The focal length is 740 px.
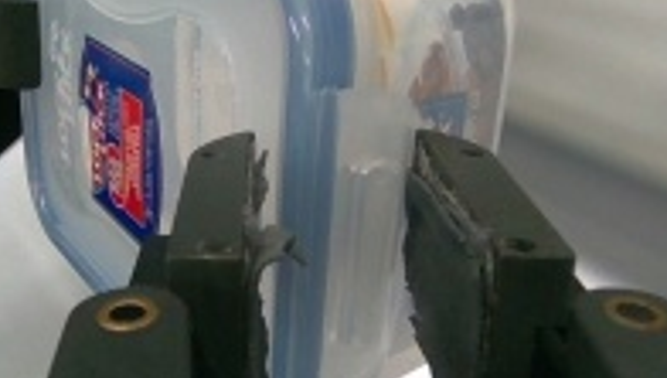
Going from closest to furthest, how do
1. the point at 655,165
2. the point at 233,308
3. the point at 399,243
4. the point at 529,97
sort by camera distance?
the point at 233,308
the point at 399,243
the point at 655,165
the point at 529,97

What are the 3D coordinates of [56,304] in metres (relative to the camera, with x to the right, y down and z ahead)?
(-0.156, 0.065, 0.407)

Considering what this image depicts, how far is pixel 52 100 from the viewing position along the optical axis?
7.55 inches

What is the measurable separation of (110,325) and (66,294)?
371 mm

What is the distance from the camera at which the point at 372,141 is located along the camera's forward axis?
10.2 centimetres

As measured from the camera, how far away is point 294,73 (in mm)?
94

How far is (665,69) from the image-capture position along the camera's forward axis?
31.1 centimetres

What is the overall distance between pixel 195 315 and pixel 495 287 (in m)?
0.03

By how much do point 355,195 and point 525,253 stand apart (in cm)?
3.1

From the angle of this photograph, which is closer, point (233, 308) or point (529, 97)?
point (233, 308)

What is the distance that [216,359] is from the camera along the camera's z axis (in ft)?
0.24

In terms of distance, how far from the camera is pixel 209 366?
74mm

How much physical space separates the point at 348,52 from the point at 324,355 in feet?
0.15

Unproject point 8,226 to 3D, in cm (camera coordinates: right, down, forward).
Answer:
(-21.2, 2.4, 46.6)

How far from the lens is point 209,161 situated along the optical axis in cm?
9.5

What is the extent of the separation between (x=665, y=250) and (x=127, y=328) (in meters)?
0.26

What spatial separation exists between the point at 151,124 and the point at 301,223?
0.237 feet

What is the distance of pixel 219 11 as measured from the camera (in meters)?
0.12

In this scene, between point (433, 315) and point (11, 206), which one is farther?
point (11, 206)

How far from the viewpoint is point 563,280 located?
7.6cm

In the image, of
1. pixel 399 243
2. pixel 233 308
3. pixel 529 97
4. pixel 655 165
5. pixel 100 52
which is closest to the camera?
pixel 233 308

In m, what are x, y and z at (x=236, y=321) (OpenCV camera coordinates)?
(-0.010, 0.013, 0.073)
